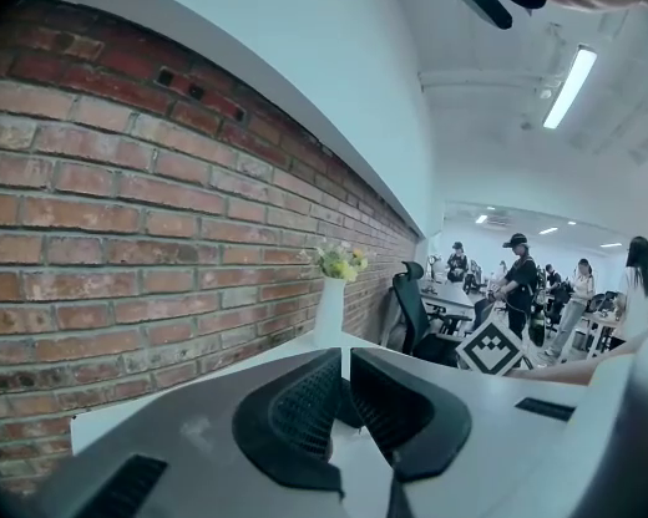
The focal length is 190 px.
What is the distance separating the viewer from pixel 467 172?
7.534 ft

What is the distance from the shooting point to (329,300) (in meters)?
0.584

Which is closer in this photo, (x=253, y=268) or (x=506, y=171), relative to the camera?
(x=253, y=268)

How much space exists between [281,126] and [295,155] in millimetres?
100

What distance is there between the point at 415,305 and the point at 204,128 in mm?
1588

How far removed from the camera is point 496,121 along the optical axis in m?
1.563

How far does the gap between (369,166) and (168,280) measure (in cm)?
74.0

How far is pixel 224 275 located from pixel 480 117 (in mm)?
3204

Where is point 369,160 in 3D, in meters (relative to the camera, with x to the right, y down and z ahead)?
(0.171, -0.386, 0.669)

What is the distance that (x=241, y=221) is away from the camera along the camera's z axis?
0.461 metres

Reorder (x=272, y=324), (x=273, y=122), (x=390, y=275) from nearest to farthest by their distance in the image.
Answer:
1. (x=273, y=122)
2. (x=272, y=324)
3. (x=390, y=275)

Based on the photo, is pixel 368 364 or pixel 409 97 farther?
pixel 409 97

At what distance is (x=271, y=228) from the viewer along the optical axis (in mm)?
543

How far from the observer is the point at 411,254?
2505mm

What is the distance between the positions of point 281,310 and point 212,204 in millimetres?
393

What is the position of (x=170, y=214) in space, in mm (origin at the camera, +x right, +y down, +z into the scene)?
(-310, -87, 323)

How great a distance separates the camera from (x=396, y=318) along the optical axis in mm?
2333

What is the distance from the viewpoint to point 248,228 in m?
0.483

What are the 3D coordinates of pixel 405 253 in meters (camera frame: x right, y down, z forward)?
(0.980, -0.067, 2.148)

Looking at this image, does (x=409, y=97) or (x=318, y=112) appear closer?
(x=318, y=112)

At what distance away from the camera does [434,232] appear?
8.704 ft

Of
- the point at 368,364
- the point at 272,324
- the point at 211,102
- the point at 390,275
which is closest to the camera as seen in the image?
the point at 368,364

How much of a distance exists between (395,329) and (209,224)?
8.324 feet
